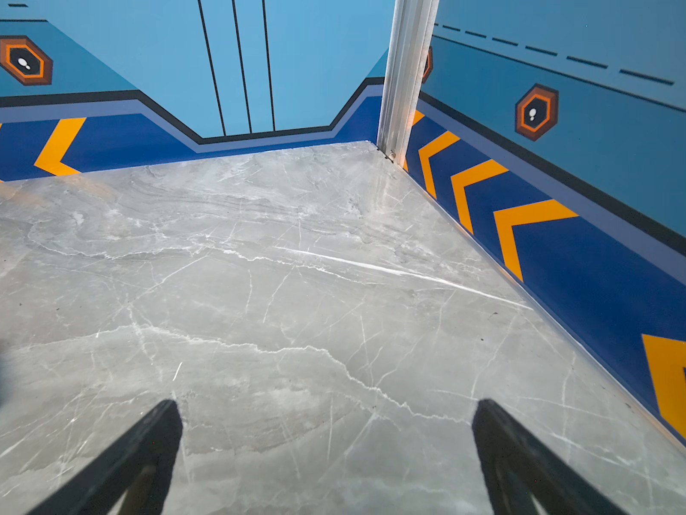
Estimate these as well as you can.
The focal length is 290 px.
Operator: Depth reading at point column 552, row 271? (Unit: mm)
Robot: 300
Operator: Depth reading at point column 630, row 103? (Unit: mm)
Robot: 222
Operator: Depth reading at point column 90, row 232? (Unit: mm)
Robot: 274
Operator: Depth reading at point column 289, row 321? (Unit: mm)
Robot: 224
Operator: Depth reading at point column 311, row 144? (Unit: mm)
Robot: 469
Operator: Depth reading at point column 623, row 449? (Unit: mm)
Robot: 183
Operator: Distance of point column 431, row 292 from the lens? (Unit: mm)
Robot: 255
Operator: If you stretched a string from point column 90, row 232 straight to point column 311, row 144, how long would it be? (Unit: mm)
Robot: 316
